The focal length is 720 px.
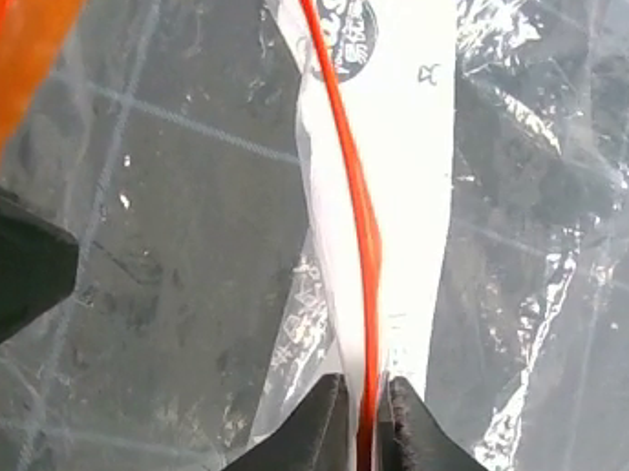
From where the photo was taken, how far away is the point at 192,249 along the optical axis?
24.6 cm

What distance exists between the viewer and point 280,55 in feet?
0.875

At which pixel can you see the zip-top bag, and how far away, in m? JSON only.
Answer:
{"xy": [554, 240], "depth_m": 0.305}

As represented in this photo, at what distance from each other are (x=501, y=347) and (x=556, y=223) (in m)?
0.061

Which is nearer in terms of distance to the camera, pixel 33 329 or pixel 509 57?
pixel 33 329

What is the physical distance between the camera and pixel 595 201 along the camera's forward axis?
12.39 inches

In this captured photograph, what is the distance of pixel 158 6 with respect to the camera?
252 millimetres

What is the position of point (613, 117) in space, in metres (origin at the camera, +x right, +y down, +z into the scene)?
(0.137, -0.054, 0.324)

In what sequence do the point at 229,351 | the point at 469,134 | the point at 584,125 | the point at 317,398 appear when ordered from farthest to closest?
the point at 584,125, the point at 469,134, the point at 229,351, the point at 317,398

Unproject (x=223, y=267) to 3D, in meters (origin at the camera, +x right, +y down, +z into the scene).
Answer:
(-0.031, 0.011, 0.249)

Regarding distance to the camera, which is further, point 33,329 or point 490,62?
point 490,62

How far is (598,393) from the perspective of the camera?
1.010 ft

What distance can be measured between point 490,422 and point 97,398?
15.3 centimetres

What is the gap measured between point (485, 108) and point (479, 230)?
5.1 centimetres

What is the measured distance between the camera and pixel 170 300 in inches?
9.49

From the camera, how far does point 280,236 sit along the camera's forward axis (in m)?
0.258

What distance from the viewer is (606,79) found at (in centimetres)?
32.5
